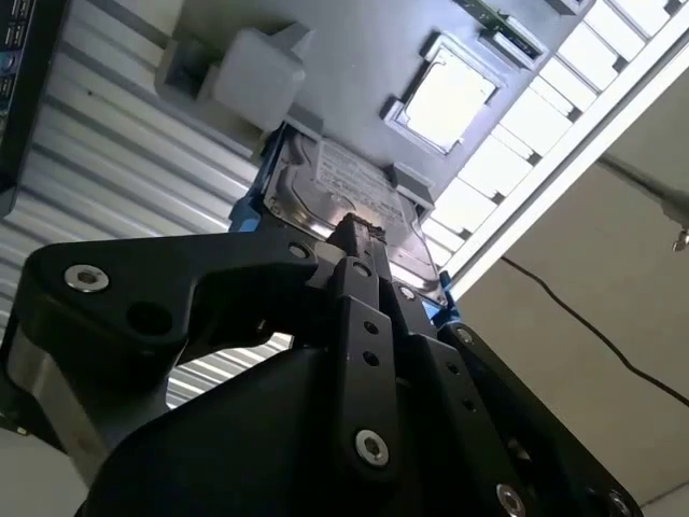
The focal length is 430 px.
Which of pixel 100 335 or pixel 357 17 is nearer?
pixel 100 335

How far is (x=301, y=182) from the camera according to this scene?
0.670ft

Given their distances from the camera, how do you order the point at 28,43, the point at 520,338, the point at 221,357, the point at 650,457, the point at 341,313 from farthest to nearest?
the point at 650,457 > the point at 520,338 > the point at 221,357 > the point at 28,43 > the point at 341,313

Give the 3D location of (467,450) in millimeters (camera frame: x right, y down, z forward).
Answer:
(21, 33, 72)

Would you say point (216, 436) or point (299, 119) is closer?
point (216, 436)

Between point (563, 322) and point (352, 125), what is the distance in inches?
55.42

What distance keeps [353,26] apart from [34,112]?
0.744ft

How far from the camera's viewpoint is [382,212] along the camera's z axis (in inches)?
9.28

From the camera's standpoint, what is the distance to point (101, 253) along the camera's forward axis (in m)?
0.079

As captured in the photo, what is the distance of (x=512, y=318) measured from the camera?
1.437 meters

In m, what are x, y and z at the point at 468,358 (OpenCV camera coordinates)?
(0.032, 0.026, 0.110)

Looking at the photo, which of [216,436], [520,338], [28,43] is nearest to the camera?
[216,436]

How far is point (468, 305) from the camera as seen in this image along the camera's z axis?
1.410m

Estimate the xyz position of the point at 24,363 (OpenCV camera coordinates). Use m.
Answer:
(-0.054, 0.018, 0.071)

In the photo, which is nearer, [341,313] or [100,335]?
[100,335]

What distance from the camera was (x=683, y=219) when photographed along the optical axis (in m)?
0.434

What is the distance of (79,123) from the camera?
30.2 cm

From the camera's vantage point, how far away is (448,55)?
0.268 metres

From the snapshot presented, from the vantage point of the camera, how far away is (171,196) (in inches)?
13.18

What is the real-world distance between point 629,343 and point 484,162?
1542 mm

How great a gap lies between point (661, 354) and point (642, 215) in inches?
25.28

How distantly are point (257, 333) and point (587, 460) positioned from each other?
78mm

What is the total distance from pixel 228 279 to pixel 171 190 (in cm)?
26.7
